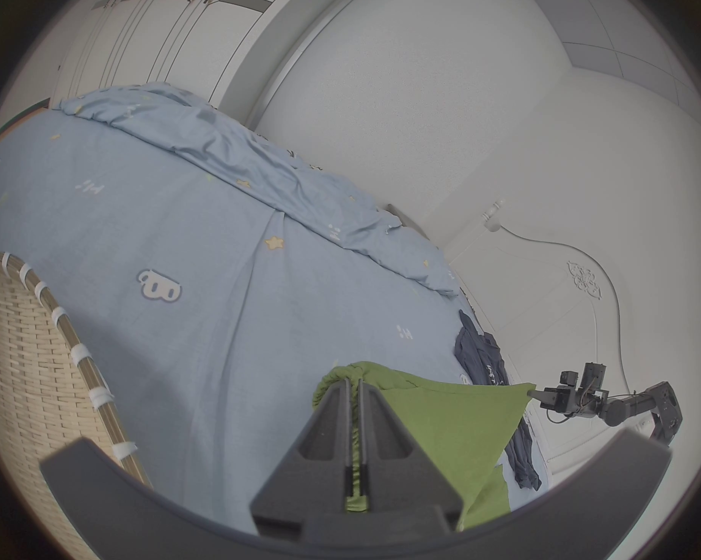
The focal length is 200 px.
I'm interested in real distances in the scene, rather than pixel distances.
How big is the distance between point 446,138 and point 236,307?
67.53 inches

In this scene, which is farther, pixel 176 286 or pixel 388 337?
pixel 388 337

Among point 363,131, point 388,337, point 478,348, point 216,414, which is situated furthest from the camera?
point 363,131

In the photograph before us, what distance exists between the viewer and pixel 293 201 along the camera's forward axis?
419 mm

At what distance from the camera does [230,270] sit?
0.755 feet

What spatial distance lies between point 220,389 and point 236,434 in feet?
0.137

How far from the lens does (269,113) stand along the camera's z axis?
0.977 meters

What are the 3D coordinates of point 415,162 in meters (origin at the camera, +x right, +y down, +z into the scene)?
(0.491, -0.897, 1.322)

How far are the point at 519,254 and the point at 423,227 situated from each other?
91.5 cm

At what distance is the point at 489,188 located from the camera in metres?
1.159

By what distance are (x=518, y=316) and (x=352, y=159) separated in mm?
1403

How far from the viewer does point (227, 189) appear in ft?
1.087

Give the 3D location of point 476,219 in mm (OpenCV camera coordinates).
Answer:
(854, -416, 1164)

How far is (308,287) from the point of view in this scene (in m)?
0.305

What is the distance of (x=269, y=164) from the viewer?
1.313ft

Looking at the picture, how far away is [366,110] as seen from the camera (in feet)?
3.443

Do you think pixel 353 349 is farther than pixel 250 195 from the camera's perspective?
No

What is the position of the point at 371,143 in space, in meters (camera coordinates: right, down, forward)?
(0.141, -0.954, 1.204)

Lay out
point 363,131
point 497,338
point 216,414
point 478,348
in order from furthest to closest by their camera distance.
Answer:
1. point 363,131
2. point 497,338
3. point 478,348
4. point 216,414

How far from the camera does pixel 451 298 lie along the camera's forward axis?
0.800 metres

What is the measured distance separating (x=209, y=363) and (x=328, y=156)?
143.3 cm

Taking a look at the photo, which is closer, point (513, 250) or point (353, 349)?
point (353, 349)

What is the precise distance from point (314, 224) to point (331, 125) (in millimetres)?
1110
